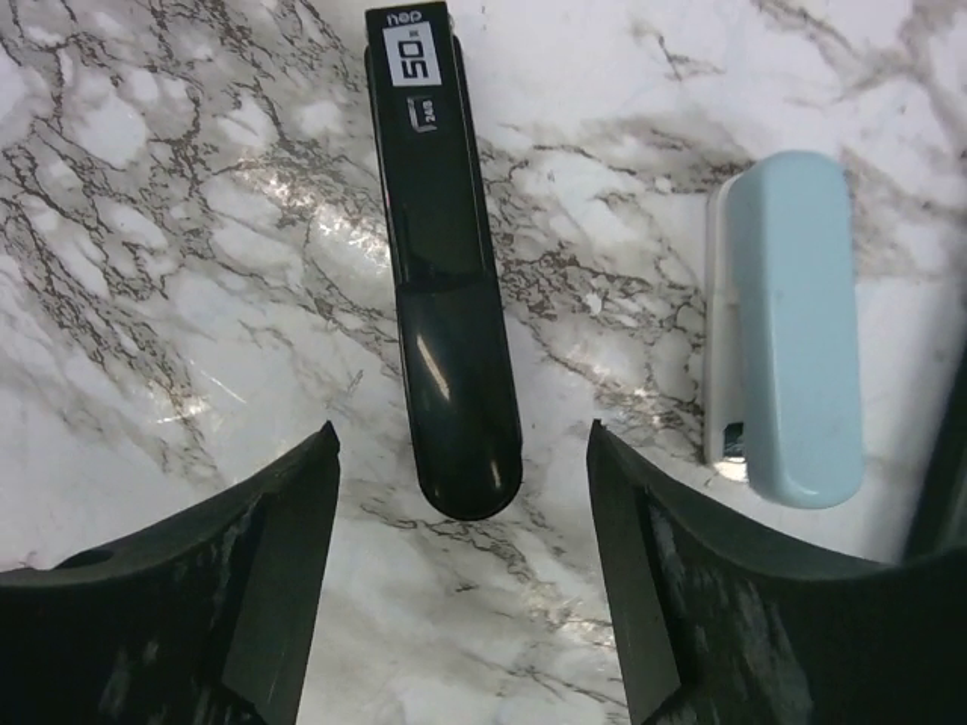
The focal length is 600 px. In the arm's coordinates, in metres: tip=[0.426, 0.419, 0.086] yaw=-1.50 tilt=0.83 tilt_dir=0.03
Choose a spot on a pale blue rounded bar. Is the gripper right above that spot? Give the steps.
Pale blue rounded bar: pixel (787, 207)
Spot straight below the gripper: (463, 443)
Offset right in the image ≈ 0.094 m
Offset up in the image ≈ 0.063 m
Image right, in the arm's axes = (cos(yaw), sin(yaw)) = (cos(-1.50), sin(-1.50)) = (0.071, -0.997)
Image up, in the arm's axes = (-sin(yaw), cos(yaw)) = (0.997, 0.071)
Move = offset right × image right + offset up × image up = 0.094 × (0.071, -0.997) + 0.063 × (0.997, 0.071) = (0.069, -0.089) m
Target = tip + move = (0.426, 0.419) + (0.069, -0.089) = (0.495, 0.330) m
Distance to move = √(0.069² + (-0.089)²) = 0.113 m
Lined up (within 0.02 m)? 0.113 ≥ 0.02, so no
